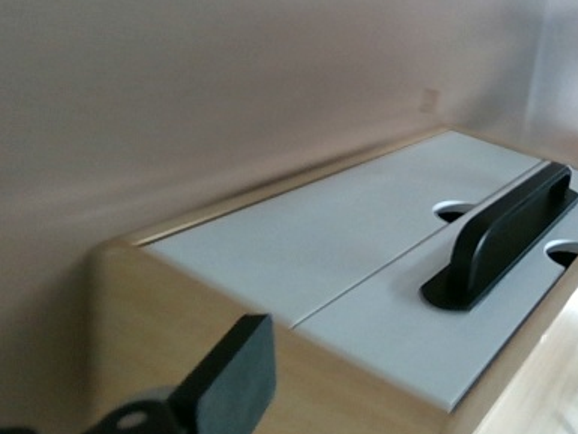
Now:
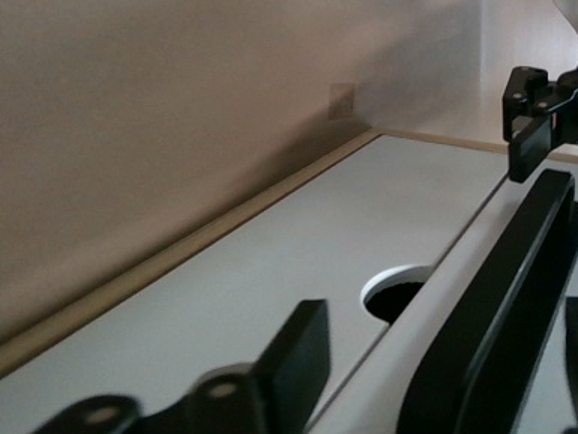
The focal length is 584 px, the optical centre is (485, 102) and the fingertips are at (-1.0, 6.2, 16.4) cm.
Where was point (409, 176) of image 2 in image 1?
[468, 157]
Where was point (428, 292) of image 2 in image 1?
[471, 212]
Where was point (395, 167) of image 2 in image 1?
[460, 150]
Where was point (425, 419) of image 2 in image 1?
[468, 246]
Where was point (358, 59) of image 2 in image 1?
[444, 74]
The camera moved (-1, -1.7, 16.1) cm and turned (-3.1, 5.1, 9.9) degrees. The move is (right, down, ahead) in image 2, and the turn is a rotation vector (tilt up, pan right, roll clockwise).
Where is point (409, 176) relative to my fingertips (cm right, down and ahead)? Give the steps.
In image 1: (468, 157)
Lens distortion: small
With the camera's turn undone = (468, 157) rotated by (3.1, -5.1, -9.9) degrees = (423, 132)
Parallax in y = 132 - 176 = -44 px
Pixels from centre = 132 - 102 = 30 px
Depth = (focal length × move down - pixels from centre × move ahead) / parallax = (584 × (-1.7) - 30 × 16.1) / (-44) = (-992.8 - 483) / (-44) = -1475.8 / (-44) = 33.5 cm
Right of the camera = (x - centre x) × depth / focal length = (409 - 485) × 33.5 / 584 = -4.4 cm
Down from the camera = (y - centre y) × depth / focal length = (176 - 102) × 33.5 / 584 = 4.2 cm
Offset = (right, down, depth) - fingertips = (-4.4, 4.2, 33.5) - (-1.0, 6.2, 16.4) = (-3.4, -2.0, 17.1) cm
If I closed now, would that point be between the fingertips? no
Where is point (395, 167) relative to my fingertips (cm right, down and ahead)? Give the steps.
In image 1: (460, 150)
Lens distortion: small
With the camera's turn undone = (460, 150) rotated by (3.1, -5.1, -9.9) degrees = (414, 127)
Parallax in y = 127 - 167 = -40 px
Pixels from centre = 127 - 102 = 25 px
Depth = (focal length × move down - pixels from centre × move ahead) / parallax = (584 × (-1.7) - 25 × 16.1) / (-40) = (-992.8 - 402.5) / (-40) = -1395.3 / (-40) = 34.9 cm
Right of the camera = (x - centre x) × depth / focal length = (395 - 485) × 34.9 / 584 = -5.4 cm
Down from the camera = (y - centre y) × depth / focal length = (167 - 102) × 34.9 / 584 = 3.9 cm
Offset = (right, down, depth) - fingertips = (-5.4, 3.9, 34.9) - (-1.0, 6.2, 16.4) = (-4.4, -2.3, 18.5) cm
If I closed now, would that point be between the fingertips? no
